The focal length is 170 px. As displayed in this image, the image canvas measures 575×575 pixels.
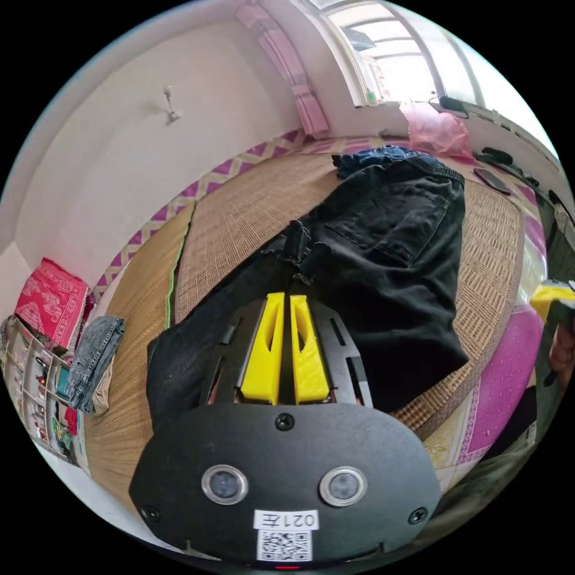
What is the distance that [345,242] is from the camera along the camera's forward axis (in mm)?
392

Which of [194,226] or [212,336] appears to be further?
[194,226]

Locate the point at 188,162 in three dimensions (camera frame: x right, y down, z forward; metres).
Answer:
(-1.503, -1.957, 1.788)

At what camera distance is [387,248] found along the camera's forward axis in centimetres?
30.1

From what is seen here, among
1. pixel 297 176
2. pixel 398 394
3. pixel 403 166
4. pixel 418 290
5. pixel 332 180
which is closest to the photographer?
pixel 398 394

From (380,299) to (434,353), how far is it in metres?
0.122

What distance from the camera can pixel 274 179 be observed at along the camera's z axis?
1140mm

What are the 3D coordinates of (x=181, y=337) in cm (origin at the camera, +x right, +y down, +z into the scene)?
(-28.2, 11.5, 37.8)

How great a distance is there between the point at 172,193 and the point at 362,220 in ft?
9.447

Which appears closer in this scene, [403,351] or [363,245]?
[403,351]

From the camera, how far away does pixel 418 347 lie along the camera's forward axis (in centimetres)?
18.9

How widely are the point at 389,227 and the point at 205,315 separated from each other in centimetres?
50.8

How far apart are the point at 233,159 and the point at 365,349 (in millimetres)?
3012

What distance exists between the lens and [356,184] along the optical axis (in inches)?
18.19

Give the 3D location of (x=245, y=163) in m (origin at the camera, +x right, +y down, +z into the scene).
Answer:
(-0.709, -2.078, 2.175)

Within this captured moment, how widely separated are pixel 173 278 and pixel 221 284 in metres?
0.425

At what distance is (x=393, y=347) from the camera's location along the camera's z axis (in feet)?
0.686

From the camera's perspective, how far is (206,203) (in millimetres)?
1619

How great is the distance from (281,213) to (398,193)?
458 mm

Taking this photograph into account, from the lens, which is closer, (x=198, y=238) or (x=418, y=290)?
(x=418, y=290)

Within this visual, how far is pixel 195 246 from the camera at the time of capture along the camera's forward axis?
85.1 centimetres

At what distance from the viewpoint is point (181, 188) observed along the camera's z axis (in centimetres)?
200.1

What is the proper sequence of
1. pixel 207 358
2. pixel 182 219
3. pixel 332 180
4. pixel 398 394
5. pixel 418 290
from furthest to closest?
1. pixel 182 219
2. pixel 332 180
3. pixel 207 358
4. pixel 418 290
5. pixel 398 394
